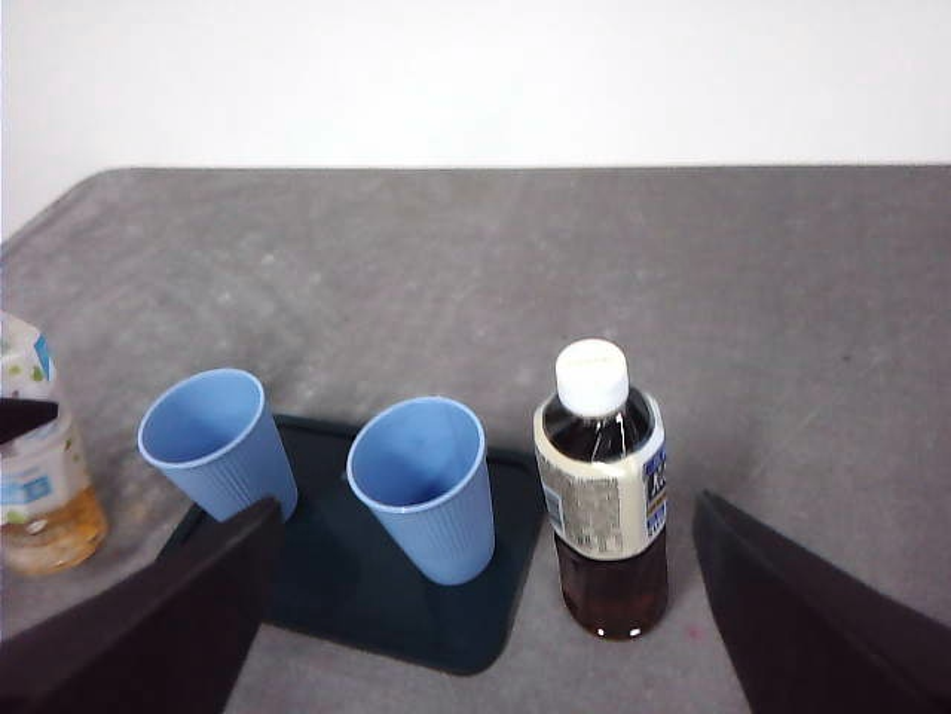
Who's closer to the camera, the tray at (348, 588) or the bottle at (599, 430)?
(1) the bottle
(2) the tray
(1) the bottle
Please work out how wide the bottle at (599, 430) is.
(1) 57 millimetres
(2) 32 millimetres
(1) 57 millimetres
